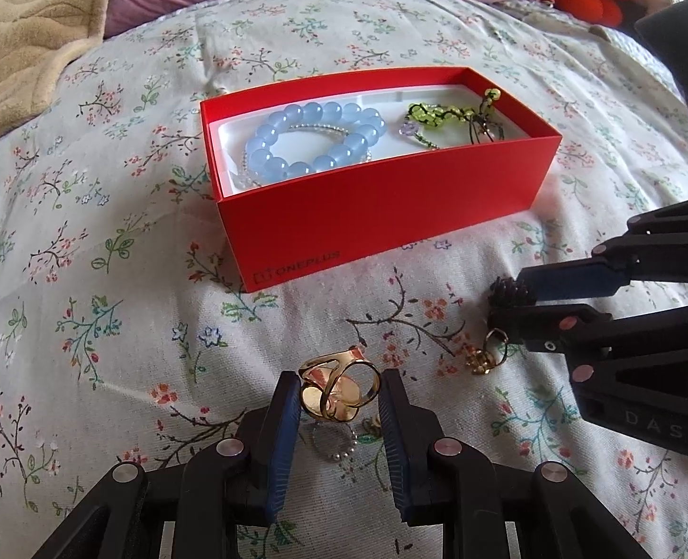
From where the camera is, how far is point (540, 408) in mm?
128

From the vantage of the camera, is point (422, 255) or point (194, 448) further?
point (422, 255)

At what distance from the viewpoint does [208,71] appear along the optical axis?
0.275m

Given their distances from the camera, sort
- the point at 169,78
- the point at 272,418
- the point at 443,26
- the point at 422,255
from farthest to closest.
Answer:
the point at 443,26 → the point at 169,78 → the point at 422,255 → the point at 272,418

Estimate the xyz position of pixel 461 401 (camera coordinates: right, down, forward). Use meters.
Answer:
(0.049, 0.051, 0.133)

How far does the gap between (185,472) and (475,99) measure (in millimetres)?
250

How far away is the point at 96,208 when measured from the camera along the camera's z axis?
18.4cm

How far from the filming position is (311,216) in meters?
0.137

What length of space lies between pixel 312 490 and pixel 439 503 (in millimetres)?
64

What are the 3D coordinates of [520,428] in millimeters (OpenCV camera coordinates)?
(75, 63, 123)

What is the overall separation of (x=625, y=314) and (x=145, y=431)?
25.0 cm

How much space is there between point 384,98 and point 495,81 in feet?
0.607

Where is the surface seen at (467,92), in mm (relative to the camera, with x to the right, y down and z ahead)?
(86, -130, 205)

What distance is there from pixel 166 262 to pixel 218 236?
0.100 feet

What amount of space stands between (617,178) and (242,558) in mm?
349

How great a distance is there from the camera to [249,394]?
0.129 metres

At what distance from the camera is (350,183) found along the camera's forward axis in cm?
13.1

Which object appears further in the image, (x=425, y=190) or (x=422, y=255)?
(x=422, y=255)

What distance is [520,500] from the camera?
6.0 centimetres

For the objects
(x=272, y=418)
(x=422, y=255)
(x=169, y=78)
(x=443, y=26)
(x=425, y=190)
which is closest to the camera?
(x=272, y=418)

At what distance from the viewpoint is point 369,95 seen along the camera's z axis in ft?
0.629

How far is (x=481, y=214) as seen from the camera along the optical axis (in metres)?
0.179
